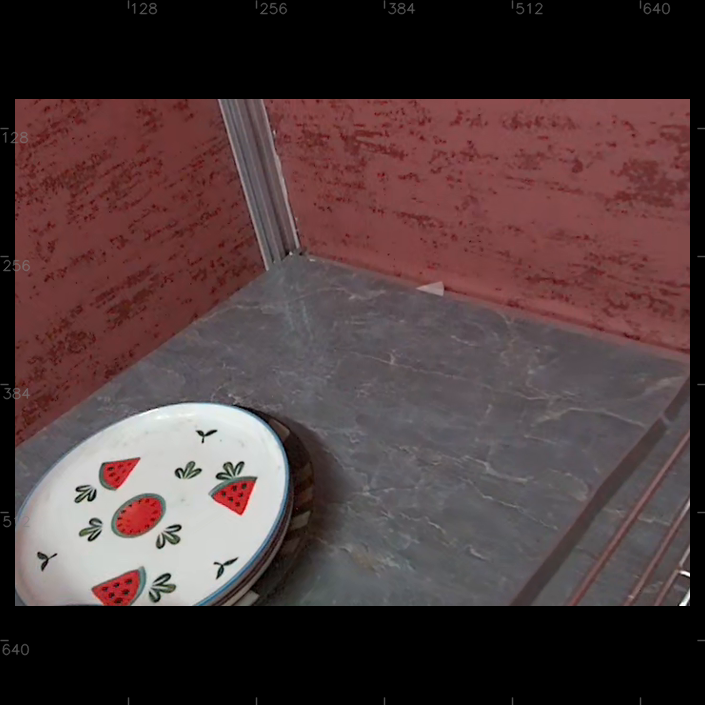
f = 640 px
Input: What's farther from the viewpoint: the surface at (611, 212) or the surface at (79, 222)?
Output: The surface at (79, 222).
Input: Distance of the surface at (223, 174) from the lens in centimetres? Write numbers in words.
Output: Seventy-five centimetres.
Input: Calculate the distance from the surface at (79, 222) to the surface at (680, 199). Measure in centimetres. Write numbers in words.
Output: Fifty-one centimetres.
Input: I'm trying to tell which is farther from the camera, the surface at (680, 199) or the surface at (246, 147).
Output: The surface at (246, 147).
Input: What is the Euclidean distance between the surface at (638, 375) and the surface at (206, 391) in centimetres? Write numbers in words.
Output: Thirty-four centimetres.
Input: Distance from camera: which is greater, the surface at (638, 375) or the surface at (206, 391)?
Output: The surface at (206, 391).
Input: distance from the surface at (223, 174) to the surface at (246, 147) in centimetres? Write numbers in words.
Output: Four centimetres.
